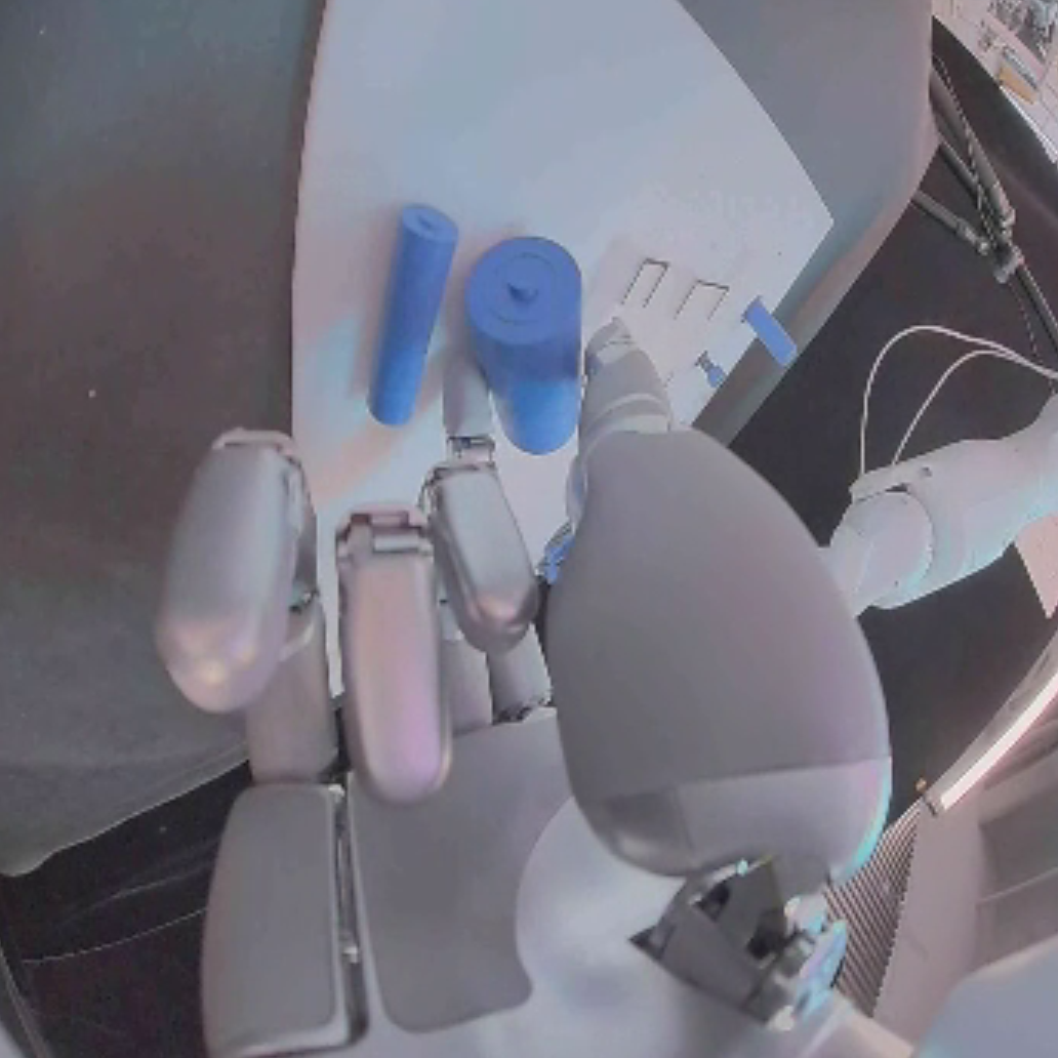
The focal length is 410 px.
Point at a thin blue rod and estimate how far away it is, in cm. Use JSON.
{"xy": [410, 309], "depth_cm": 9.1}
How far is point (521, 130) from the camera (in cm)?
9.0
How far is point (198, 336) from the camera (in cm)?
7.3
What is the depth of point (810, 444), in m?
0.700
